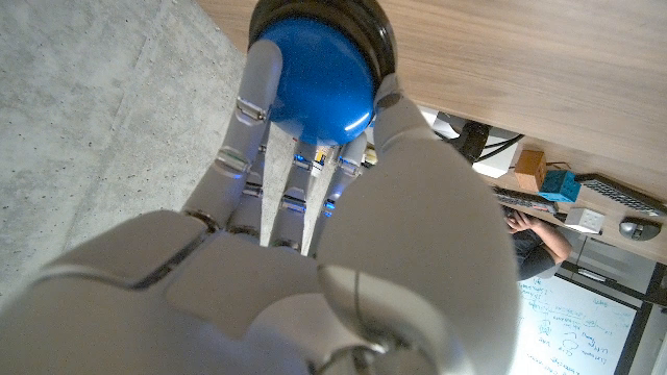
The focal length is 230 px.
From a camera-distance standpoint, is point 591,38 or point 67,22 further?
point 67,22

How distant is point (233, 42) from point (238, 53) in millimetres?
42

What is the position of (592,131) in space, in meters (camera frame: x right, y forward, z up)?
(0.351, 0.308, 0.076)

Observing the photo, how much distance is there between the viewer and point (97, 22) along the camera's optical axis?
315mm

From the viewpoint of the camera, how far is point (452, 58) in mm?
289

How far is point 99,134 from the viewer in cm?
35.8

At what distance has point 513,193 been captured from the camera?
79.9 centimetres

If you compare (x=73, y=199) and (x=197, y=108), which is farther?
(x=197, y=108)

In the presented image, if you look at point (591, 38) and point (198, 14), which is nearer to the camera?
point (591, 38)

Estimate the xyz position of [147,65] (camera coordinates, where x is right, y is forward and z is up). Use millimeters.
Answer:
(-301, 383, 196)

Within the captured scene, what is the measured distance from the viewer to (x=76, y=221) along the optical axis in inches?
14.57

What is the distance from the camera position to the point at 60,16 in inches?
11.26

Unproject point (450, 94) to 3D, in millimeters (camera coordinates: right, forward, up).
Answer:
(188, 356, 141)

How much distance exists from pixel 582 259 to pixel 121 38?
2.454 meters

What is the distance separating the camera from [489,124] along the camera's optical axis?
387mm

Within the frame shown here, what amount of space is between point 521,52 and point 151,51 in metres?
0.520

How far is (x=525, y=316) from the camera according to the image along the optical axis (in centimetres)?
154.2

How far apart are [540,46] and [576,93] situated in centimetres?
8.4

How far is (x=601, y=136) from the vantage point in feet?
1.018

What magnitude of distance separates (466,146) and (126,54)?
1.931 feet

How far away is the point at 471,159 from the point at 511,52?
0.218m

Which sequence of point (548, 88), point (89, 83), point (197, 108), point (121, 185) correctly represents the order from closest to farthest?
1. point (548, 88)
2. point (89, 83)
3. point (121, 185)
4. point (197, 108)

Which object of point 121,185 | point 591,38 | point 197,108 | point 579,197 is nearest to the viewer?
point 591,38
